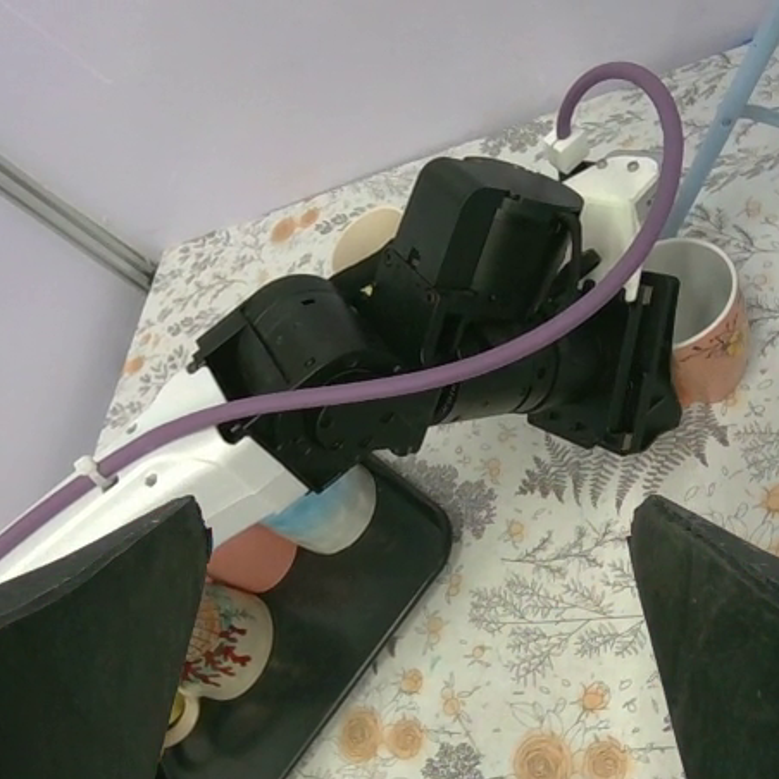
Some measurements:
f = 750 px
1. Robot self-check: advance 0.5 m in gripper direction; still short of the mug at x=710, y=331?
no
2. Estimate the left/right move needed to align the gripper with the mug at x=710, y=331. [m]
right: 0.168
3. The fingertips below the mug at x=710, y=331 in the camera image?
yes
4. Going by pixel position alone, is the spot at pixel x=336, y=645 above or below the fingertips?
below
